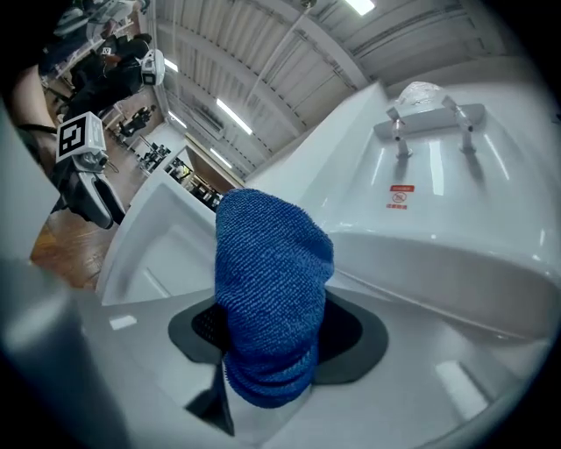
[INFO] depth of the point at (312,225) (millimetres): 78
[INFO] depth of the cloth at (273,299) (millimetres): 58
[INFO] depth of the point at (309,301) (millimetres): 64
